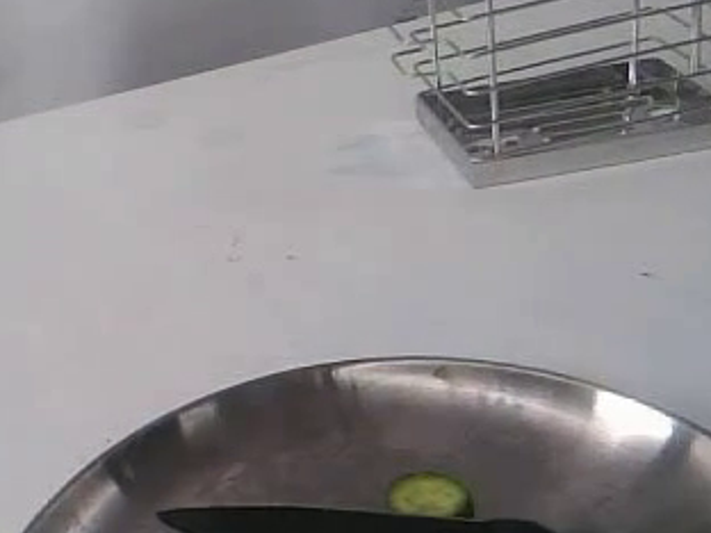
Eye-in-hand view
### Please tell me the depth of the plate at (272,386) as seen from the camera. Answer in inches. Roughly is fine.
16

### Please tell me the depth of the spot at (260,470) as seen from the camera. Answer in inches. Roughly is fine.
15

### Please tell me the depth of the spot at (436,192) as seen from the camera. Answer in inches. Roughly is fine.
24

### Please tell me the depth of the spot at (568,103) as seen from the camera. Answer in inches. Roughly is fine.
27

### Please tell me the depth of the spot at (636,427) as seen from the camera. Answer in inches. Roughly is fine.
15

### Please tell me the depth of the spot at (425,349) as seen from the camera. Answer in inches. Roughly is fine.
18

